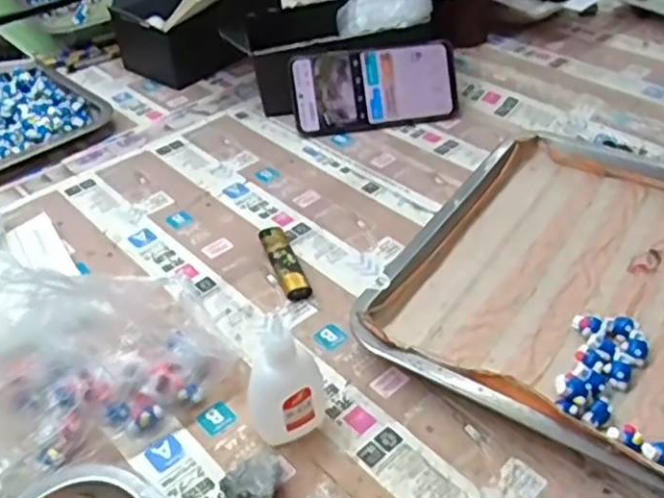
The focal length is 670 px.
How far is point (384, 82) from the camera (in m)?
0.66
